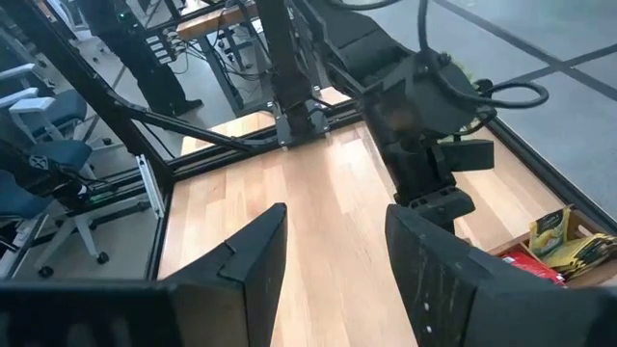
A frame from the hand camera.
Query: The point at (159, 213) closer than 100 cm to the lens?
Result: Yep
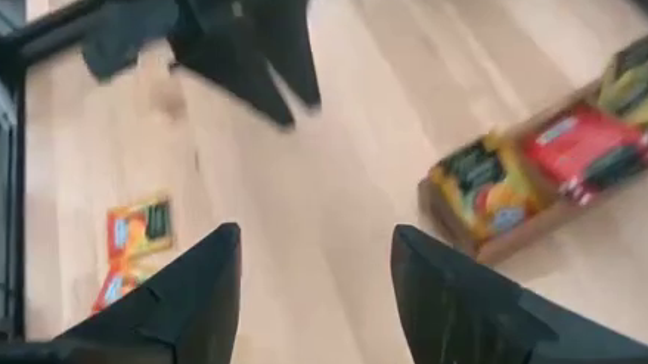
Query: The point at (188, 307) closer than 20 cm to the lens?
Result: Yep
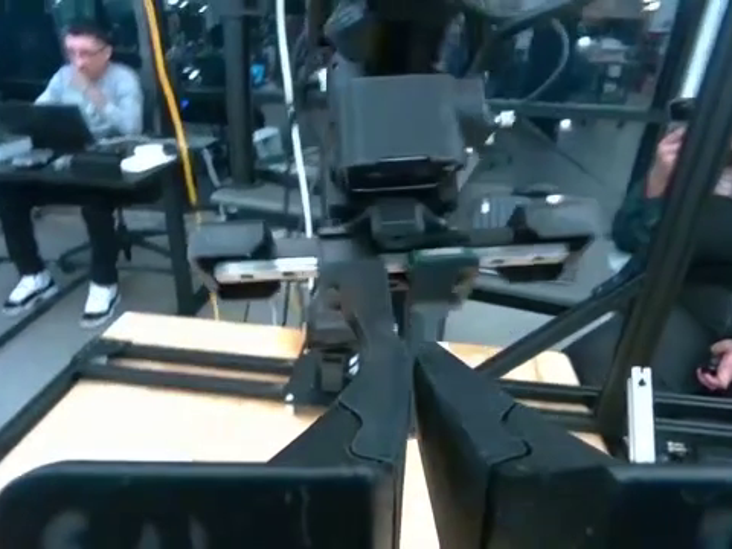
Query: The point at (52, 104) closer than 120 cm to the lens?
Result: Nope
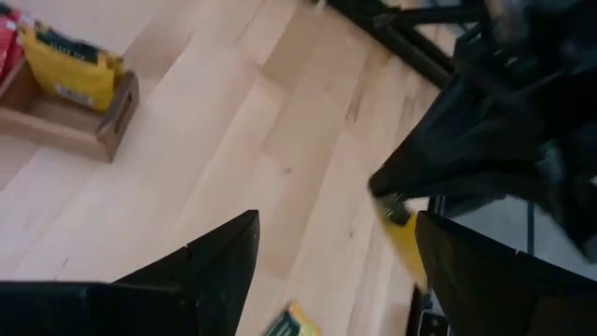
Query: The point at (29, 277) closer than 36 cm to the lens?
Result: Yep
